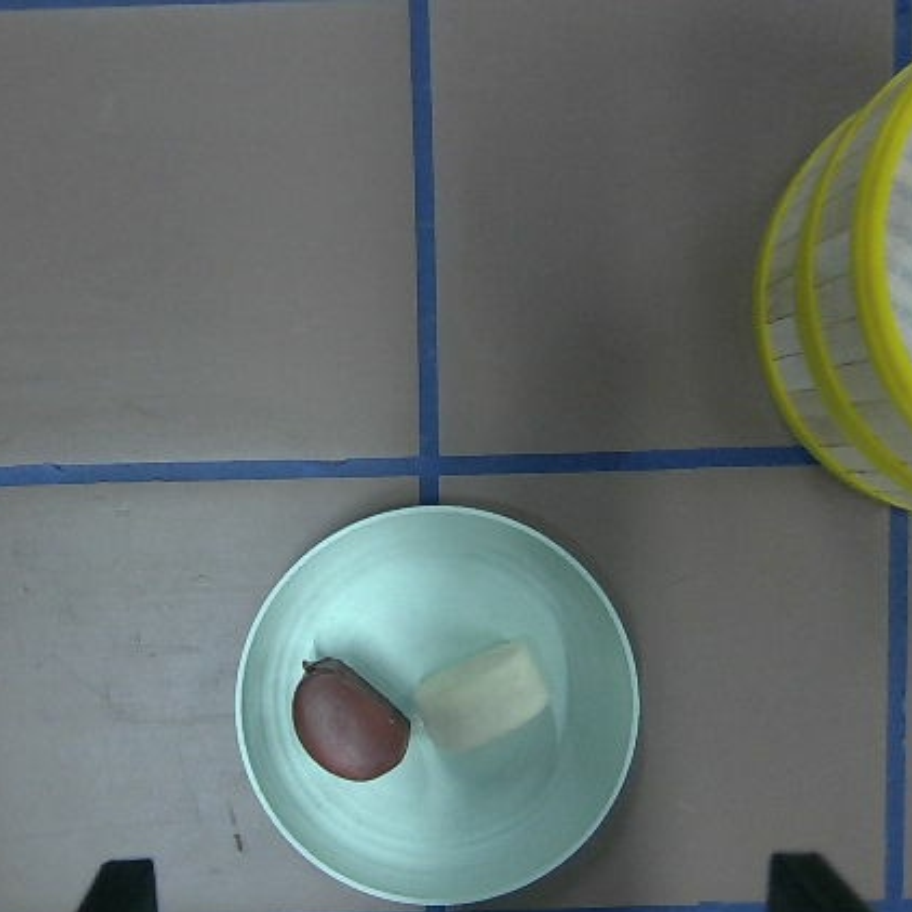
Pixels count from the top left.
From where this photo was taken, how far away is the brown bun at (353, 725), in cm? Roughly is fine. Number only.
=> 48
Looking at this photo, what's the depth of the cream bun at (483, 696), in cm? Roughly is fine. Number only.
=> 48
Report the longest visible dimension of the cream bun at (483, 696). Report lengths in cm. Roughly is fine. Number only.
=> 6
